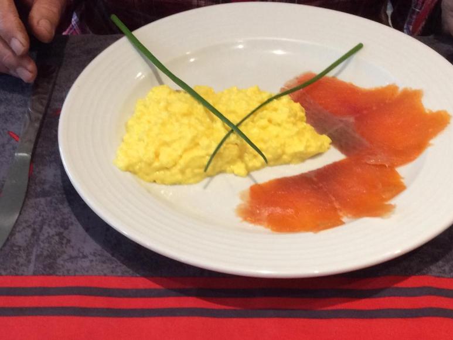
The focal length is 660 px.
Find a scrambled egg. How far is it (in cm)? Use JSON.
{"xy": [197, 134], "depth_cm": 41.4}
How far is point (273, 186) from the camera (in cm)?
40.9
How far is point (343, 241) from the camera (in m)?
0.356
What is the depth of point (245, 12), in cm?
49.9
